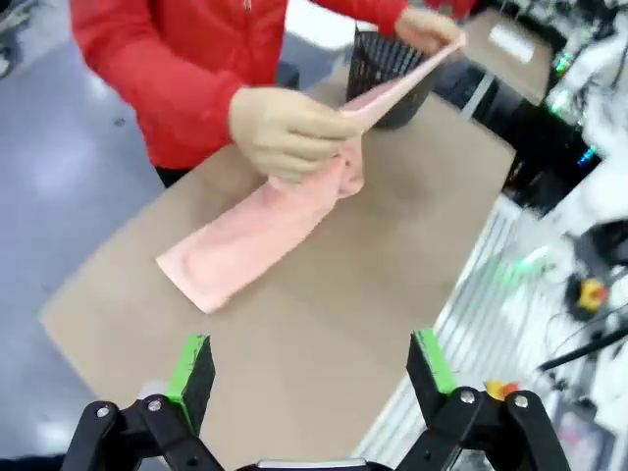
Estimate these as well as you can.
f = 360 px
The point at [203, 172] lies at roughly 0.746 meters from the camera.
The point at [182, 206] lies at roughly 0.695 meters from the camera.
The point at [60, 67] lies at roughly 2.086 meters from the camera.
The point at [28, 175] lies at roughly 1.615 meters from the camera.
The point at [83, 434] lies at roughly 0.085 meters from the camera.
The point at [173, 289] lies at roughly 0.611 meters from the camera.
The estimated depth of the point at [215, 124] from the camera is 0.389 meters.
